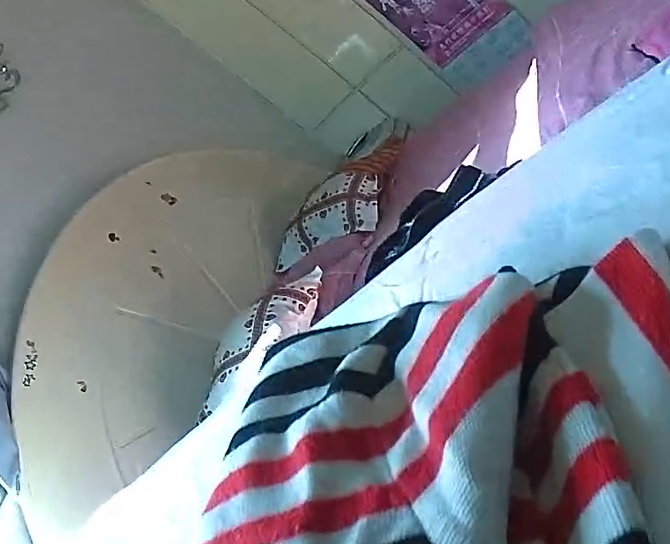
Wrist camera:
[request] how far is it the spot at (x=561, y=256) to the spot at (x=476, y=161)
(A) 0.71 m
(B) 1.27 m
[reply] (B) 1.27 m
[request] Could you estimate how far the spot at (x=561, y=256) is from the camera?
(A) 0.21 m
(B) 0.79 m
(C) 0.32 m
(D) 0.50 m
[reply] (C) 0.32 m
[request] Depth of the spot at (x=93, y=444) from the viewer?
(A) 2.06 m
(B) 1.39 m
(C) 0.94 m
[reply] (B) 1.39 m
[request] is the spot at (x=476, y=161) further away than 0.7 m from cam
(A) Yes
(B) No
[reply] (A) Yes
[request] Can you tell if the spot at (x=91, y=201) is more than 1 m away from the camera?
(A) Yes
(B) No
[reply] (A) Yes
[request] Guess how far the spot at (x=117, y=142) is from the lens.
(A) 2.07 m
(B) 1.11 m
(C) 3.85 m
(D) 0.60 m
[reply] (A) 2.07 m
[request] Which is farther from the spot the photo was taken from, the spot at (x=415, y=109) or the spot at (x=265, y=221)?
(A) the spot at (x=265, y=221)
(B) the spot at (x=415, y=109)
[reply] (B) the spot at (x=415, y=109)
